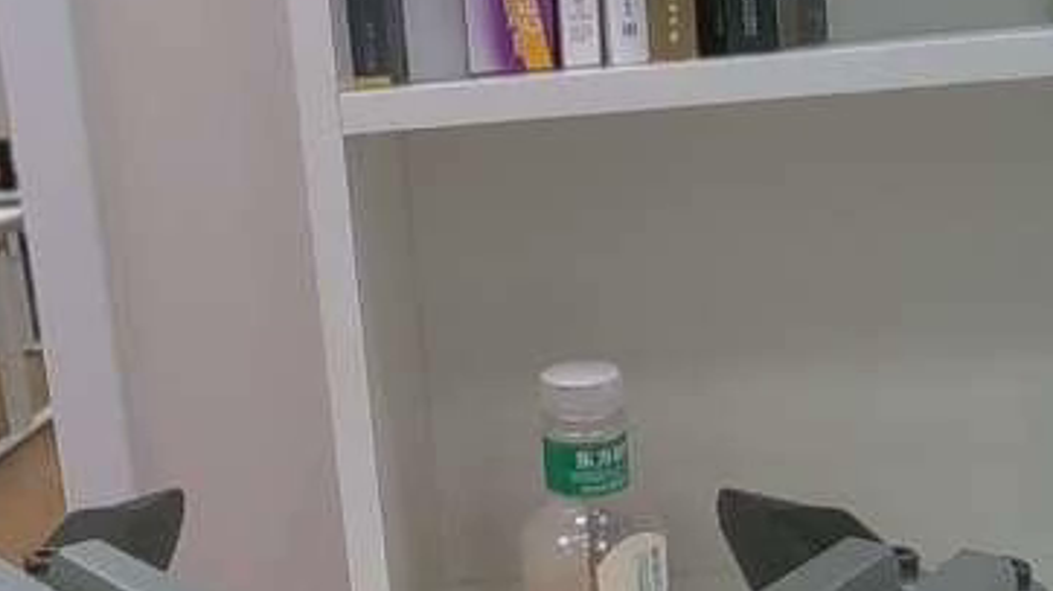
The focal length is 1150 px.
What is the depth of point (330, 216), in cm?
49.7
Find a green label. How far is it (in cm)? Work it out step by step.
Location: (580, 467)
Edge pixels: (545, 468), (626, 465)
Size in pixels = sqrt((626 - 545)^2 + (468 - 465)^2) = 81 px
Actual size: about 3.8 cm
Depth = focal length * actual size / size in pixels = 1150 * 3.8 / 81 = 54.0 cm
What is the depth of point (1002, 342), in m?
0.710
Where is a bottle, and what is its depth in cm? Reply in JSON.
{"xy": [594, 545], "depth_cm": 53.2}
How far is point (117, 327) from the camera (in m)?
0.778
